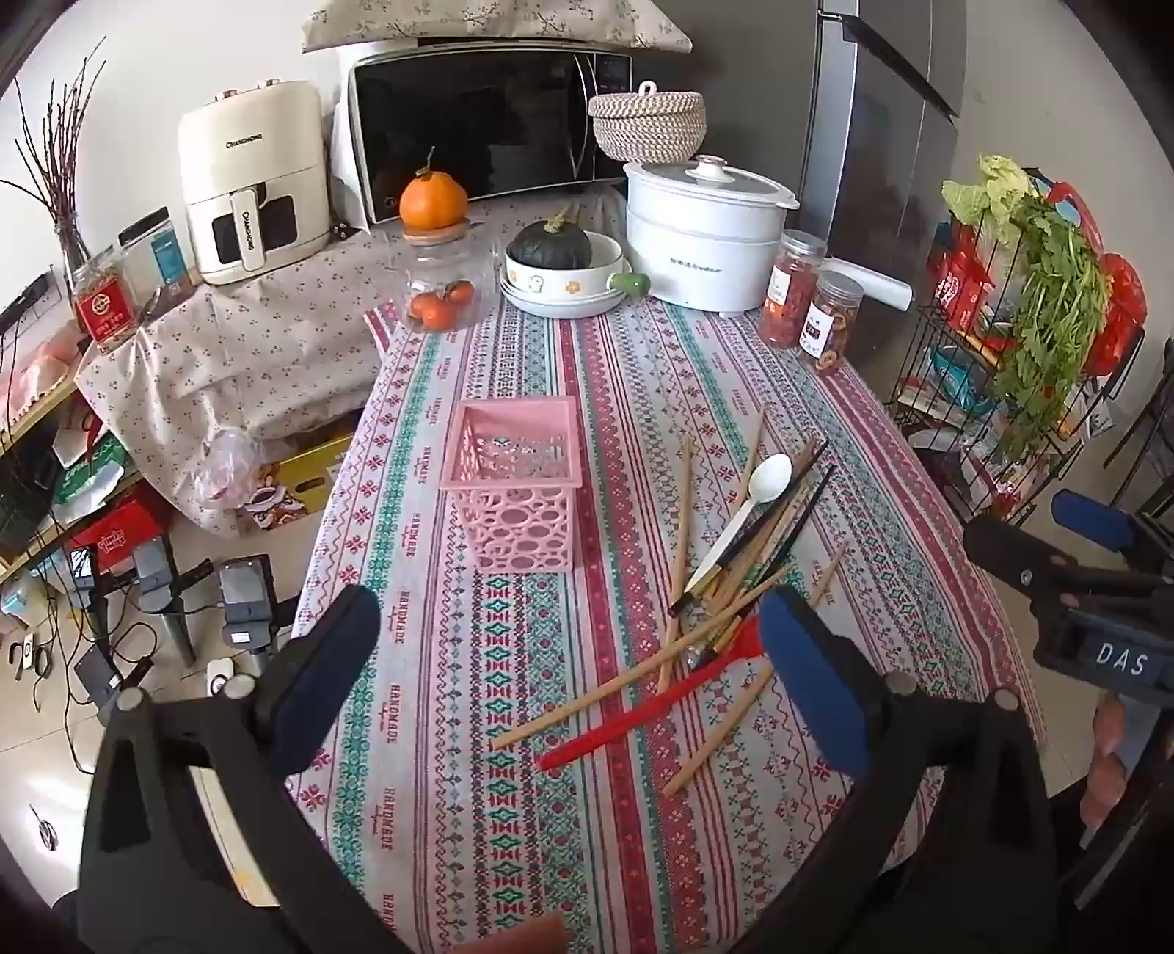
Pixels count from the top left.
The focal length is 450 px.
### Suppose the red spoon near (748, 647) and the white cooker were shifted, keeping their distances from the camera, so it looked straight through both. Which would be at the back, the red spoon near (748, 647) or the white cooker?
the white cooker

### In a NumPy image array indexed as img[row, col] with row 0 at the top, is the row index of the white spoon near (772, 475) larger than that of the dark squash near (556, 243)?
yes

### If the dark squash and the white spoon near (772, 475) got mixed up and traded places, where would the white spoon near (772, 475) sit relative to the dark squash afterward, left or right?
left

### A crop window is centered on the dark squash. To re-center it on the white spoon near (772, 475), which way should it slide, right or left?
right

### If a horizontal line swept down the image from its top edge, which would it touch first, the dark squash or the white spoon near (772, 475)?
the dark squash

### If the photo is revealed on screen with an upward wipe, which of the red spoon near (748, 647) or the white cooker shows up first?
the red spoon

